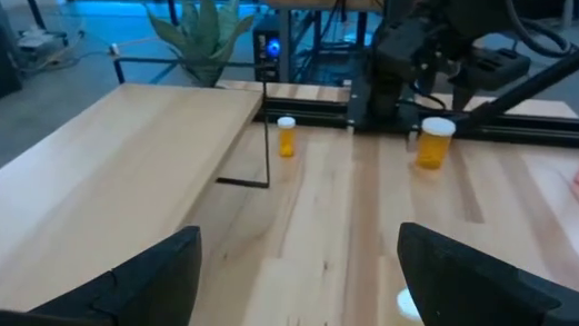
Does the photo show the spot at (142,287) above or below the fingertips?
Below.

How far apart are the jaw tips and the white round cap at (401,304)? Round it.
23 centimeters.

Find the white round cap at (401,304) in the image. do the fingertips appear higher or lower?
Higher.

